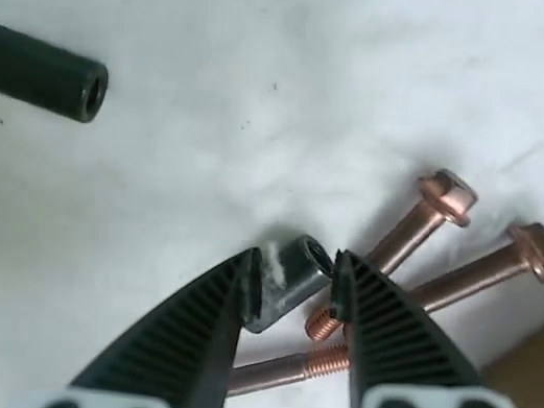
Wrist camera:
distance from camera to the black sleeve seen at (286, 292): 16.2 centimeters
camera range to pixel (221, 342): 10.5 centimeters
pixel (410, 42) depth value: 13.7 centimeters
